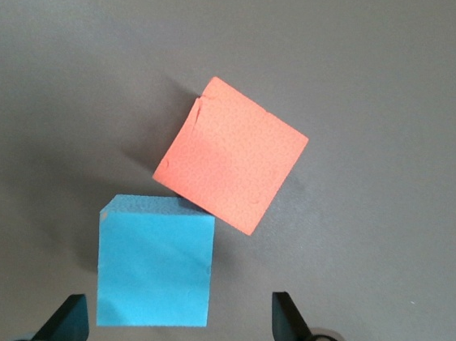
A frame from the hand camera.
1. What's the depth to the light blue block @ (155, 261)?
approximately 0.16 m
2. Point the gripper at the light blue block @ (155, 261): going by the camera picture, up or down?
up
3. Lining up with the orange-red block @ (231, 154) — what's the left/right and up/down move for the gripper?
0.03 m to the right, 0.08 m up
4. can u tell if the light blue block @ (155, 261) is left or right of gripper
left
